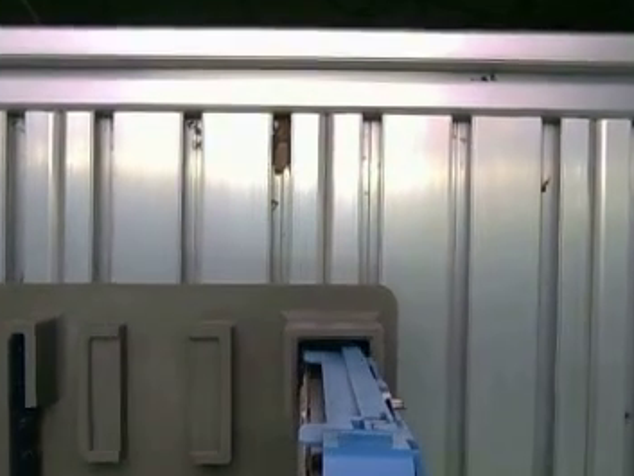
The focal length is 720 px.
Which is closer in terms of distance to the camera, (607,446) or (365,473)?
(365,473)

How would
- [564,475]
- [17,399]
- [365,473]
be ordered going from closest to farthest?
[365,473] → [17,399] → [564,475]

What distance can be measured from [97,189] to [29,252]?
0.042m

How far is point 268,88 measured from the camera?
1.048 feet

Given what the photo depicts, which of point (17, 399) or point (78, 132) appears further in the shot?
point (78, 132)

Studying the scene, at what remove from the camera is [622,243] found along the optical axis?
0.319m

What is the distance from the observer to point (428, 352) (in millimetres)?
318

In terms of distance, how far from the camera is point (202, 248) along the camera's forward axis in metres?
0.320

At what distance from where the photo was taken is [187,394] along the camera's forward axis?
30.7 centimetres

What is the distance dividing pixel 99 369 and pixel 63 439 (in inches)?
1.48

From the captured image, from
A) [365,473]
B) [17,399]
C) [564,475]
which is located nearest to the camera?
[365,473]

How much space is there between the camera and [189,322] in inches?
12.14

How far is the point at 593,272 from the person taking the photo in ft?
1.051

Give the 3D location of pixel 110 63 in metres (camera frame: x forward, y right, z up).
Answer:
(0.319, -0.092, 0.078)

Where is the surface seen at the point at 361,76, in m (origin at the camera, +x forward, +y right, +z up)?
(0.320, 0.020, 0.072)

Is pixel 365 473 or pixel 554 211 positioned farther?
pixel 554 211

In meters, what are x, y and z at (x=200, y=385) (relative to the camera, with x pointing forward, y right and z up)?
(0.301, -0.050, -0.063)

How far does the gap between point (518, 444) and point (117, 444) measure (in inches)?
6.93

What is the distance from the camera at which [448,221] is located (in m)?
0.319

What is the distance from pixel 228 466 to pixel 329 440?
7.15 inches

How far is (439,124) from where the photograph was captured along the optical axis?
31.9cm

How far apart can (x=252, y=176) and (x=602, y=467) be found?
0.671ft

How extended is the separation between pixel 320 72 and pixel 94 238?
4.95 inches
